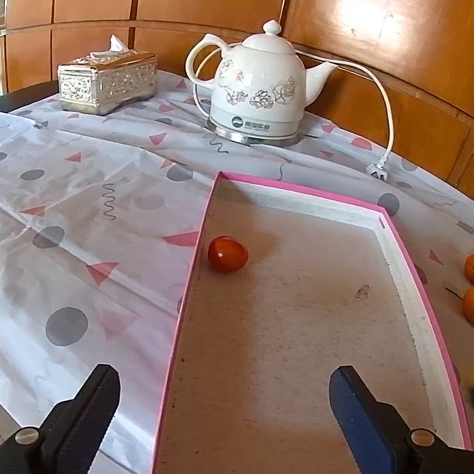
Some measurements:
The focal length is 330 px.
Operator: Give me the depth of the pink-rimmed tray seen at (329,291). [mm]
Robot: approx. 266 mm
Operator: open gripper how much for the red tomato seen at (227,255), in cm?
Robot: approx. 3.0 cm
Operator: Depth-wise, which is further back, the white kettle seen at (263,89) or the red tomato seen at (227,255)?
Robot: the white kettle
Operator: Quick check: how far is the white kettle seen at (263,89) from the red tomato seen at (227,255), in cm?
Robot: approx. 30.4 cm
